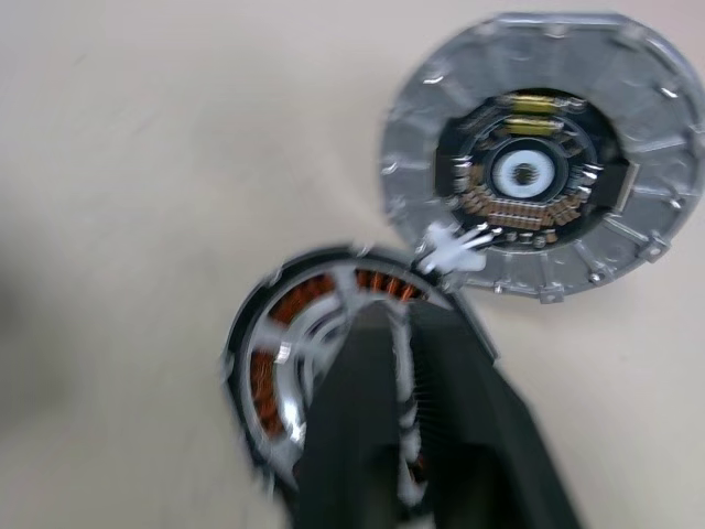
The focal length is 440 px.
What's the 3D distance the lid at (541,154) to the point at (289,200), in cm?
11.2

What's the 3D distance the point at (393,163) to the point at (413,345), in cm?
8.3

What's the 3D distance the point at (378,272) to the point at (638,95), in cm?
9.6

What's the 3D distance the point at (625,246) to the point at (329,316), in cm?
10.0

does the lid at (541,154) sit further than 9.1 centimetres away from the lens
Reply YES or NO.
YES.

What depth does the camera see the point at (329,316) at, in cm?
15.6

